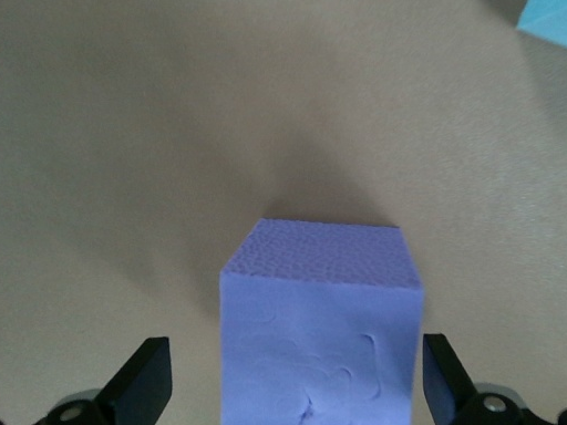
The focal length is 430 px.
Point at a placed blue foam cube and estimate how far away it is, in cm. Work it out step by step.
Pixel: (323, 297)
Edge pixels: (221, 329), (417, 342)
Apparent size = √((417 - 221)² + (342 - 329)²) = 196 px
Real size ≈ 5.7 cm
Depth = focal length × real size / apparent size = 430 × 5.7 / 196 = 12.5 cm
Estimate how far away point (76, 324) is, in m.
0.20
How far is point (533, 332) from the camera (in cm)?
18.6
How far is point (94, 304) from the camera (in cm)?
19.5
